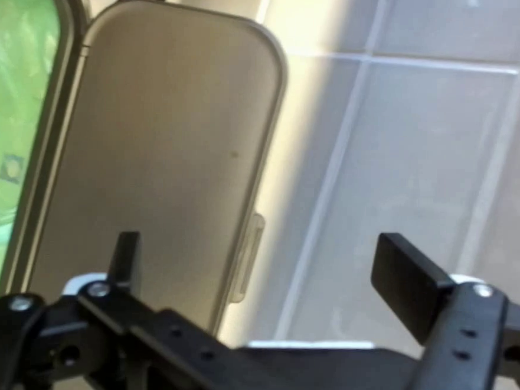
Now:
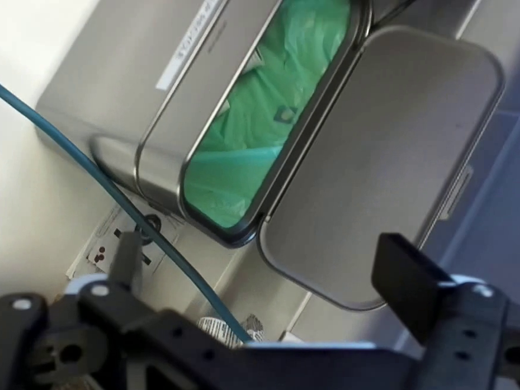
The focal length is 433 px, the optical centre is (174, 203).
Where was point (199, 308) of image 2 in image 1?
hidden
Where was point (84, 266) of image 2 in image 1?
out of view
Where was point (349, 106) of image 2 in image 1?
[85, 145]
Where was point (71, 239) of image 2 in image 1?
out of view
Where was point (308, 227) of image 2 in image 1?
hidden
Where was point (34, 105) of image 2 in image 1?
out of view
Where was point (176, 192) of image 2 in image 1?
out of view
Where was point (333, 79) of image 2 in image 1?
[55, 106]
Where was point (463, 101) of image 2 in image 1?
[235, 113]
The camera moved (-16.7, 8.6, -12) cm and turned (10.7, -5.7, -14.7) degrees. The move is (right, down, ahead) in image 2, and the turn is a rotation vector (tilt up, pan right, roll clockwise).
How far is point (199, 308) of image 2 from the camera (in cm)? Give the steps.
Same point in image 1: hidden, so can't triangulate
Depth ≈ 53.4 cm
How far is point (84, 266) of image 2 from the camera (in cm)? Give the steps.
Same point in image 1: out of view, so can't triangulate
Depth ≈ 50.6 cm
